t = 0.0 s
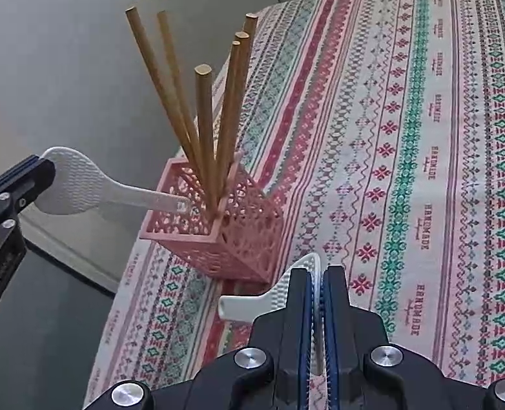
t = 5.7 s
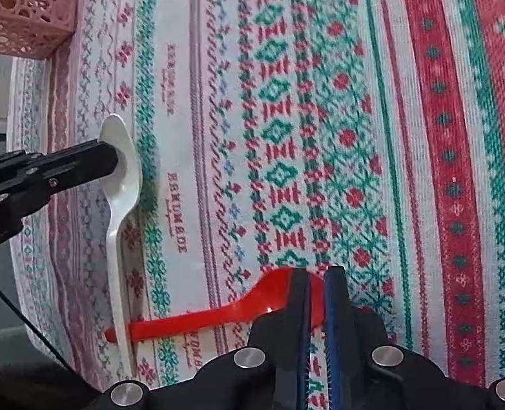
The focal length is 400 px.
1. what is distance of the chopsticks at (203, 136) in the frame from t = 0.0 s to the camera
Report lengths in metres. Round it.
0.25
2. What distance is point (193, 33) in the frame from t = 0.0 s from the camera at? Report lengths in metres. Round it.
0.79
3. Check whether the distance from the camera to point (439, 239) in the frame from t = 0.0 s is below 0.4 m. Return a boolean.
true
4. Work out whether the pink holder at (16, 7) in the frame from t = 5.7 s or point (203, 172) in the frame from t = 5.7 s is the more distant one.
pink holder at (16, 7) in the frame from t = 5.7 s
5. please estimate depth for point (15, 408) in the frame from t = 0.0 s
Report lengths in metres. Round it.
0.38
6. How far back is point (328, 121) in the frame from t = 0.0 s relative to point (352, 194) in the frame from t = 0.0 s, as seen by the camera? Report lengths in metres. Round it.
0.07
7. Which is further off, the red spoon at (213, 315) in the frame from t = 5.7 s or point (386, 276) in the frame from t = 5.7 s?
red spoon at (213, 315) in the frame from t = 5.7 s
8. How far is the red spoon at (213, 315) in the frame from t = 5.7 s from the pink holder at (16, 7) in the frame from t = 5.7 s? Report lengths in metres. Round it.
0.27
